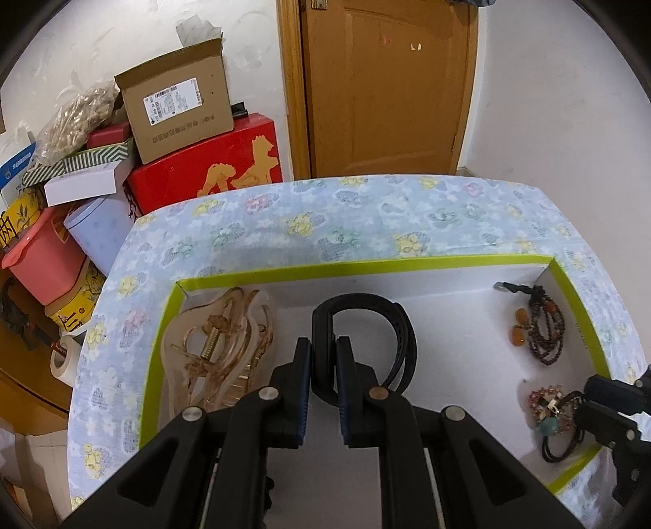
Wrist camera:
The spot at pixel (409, 73) sits 25.6 in from the camera.
Between the spot at pixel (158, 228) and the spot at pixel (446, 164), the one lying at greater depth is the spot at pixel (446, 164).
Along the camera's viewing axis, the spot at pixel (237, 184) is 23.9 in out.
The distance from the camera to the spot at pixel (290, 77) is 22.1 in.
